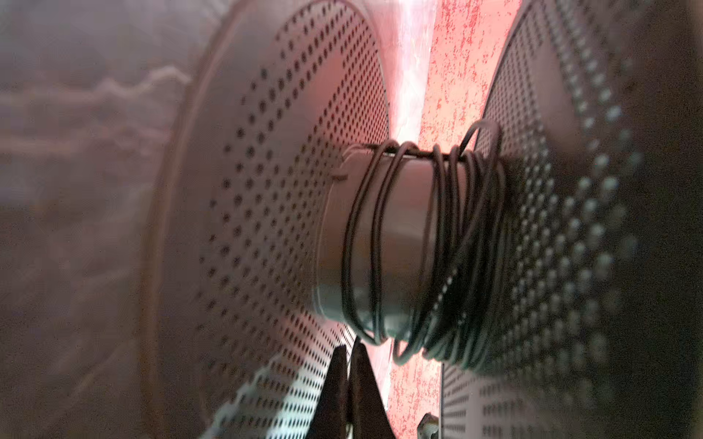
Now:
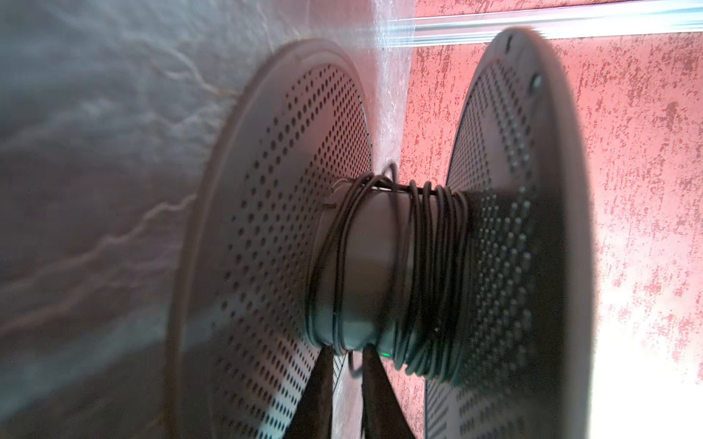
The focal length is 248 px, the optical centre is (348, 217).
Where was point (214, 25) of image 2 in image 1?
out of view
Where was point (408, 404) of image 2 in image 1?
[422, 371]
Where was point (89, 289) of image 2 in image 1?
[96, 144]
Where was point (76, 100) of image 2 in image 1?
out of view
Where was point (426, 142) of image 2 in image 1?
[449, 106]
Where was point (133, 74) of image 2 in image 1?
out of view
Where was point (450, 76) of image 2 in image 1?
[479, 30]
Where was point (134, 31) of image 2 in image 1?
out of view
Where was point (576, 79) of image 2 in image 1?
hidden
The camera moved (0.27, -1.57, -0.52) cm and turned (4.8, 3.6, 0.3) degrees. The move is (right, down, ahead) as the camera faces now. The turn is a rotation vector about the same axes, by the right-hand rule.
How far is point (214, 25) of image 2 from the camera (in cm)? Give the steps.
Same point in image 1: out of view, so can't triangulate
Depth by eye ≈ 5.0 cm
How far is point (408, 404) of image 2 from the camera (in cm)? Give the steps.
Same point in image 1: (422, 371)
Lens distortion: small, but non-square pixels can throw off triangulation
Depth by eye ≈ 58.7 cm
